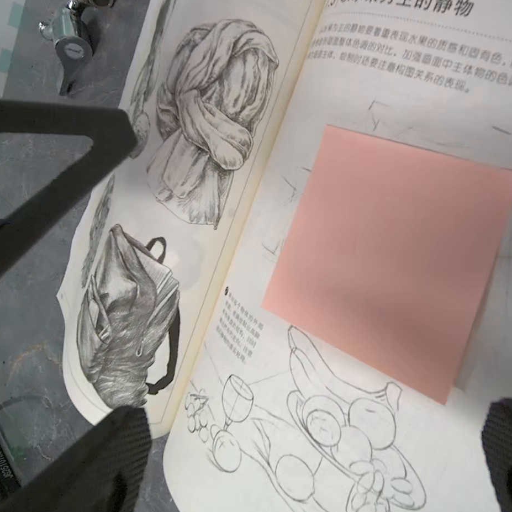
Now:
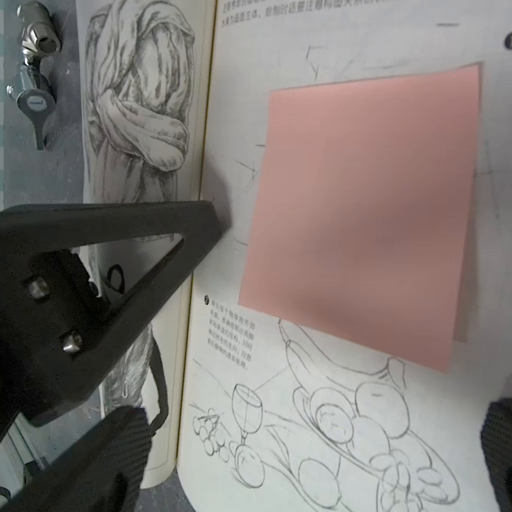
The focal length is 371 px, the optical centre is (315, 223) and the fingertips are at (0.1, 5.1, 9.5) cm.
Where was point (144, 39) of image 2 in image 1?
[236, 58]
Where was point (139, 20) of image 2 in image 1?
[235, 42]
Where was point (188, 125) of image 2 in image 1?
[254, 136]
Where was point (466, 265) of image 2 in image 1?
[475, 324]
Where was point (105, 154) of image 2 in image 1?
[175, 141]
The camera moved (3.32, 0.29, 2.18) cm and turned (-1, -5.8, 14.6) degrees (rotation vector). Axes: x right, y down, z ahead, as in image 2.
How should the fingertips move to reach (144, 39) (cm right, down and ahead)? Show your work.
In image 1: (236, 58)
Lens distortion: small
Corrected for the turn = (236, 58) rotated by (1, 5.8, -14.6) degrees = (235, 74)
Shift in x = 235 − 144 = 91 px
Pixels from centre = 235 − 315 = -80 px
Depth = (focal length × move right − pixels from centre × move ahead) / shift = (371 × 3.32 − (-80) × 2.18) / 91 = (1231.72 − (-174.4)) / 91 = 1406.12 / 91 = 15.5 cm
Right of the camera ≈ -7.1 cm
Down from the camera ≈ -7.1 cm
From the fingertips = (right, down, depth) − fingertips = (-7.1, -7.1, 15.5) − (0.1, 5.1, 9.5) = (-7.2, -12.2, 6.0) cm
Would the fingertips close on that exact spot? no
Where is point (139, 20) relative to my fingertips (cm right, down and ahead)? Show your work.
In image 1: (235, 42)
Lens distortion: small
Corrected for the turn = (235, 42) rotated by (1, 5.8, -14.6) degrees = (230, 59)
Shift in x = 230 − 139 = 91 px
Pixels from centre = 230 − 315 = -85 px
Depth = (focal length × move right − pixels from centre × move ahead) / shift = (371 × 3.32 − (-85) × 2.18) / 91 = (1231.72 − (-185.3)) / 91 = 1417.02 / 91 = 15.6 cm
Right of the camera ≈ -7.4 cm
Down from the camera ≈ -7.9 cm
From the fingertips = (right, down, depth) − fingertips = (-7.4, -7.9, 15.6) − (0.1, 5.1, 9.5) = (-7.5, -13.0, 6.1) cm
Would the fingertips close on that exact spot? no
